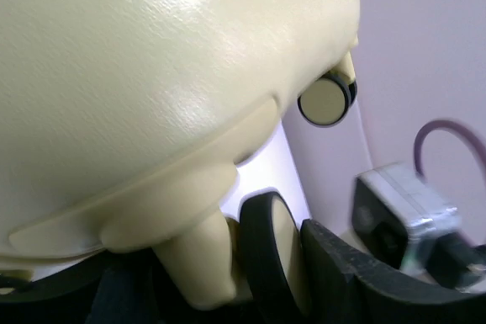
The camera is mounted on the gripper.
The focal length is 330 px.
Quick sanity check: is the cream-and-black caster wheel located at [325, 101] closer than 10 centimeters to the end effector tips?
no
